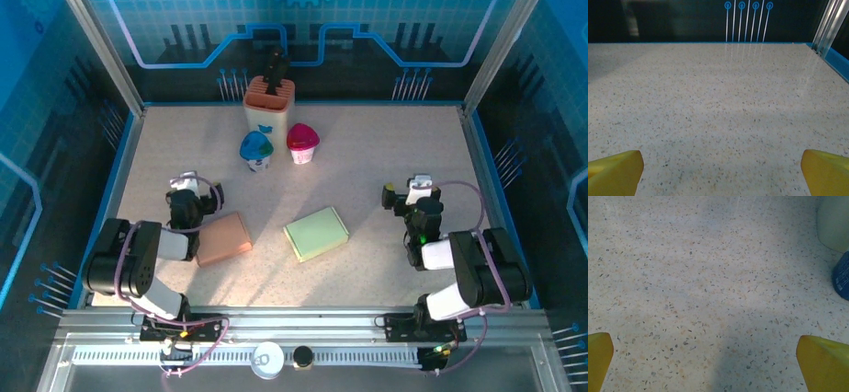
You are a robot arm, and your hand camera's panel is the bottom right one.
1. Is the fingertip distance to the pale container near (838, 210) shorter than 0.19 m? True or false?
False
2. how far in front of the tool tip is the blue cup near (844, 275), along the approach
4.1 in
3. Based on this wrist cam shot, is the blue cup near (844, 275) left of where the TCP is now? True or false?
False
